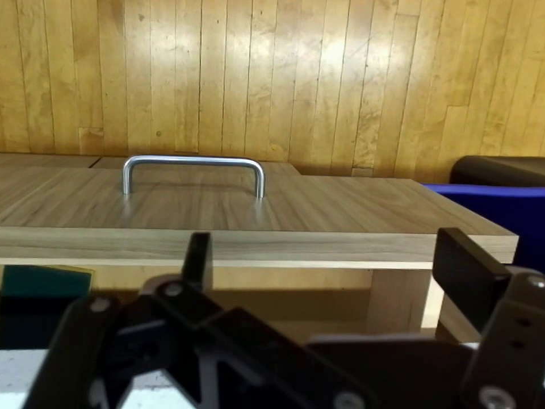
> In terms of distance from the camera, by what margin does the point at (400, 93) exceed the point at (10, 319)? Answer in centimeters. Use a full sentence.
The point at (400, 93) sits deeper in the scene than the point at (10, 319), by 71.5 centimetres.
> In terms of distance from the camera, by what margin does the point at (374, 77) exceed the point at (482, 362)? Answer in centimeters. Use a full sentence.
The point at (374, 77) sits deeper in the scene than the point at (482, 362), by 93.8 centimetres.
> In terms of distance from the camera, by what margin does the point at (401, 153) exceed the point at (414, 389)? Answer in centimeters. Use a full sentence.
The point at (401, 153) sits deeper in the scene than the point at (414, 389), by 100.4 centimetres.
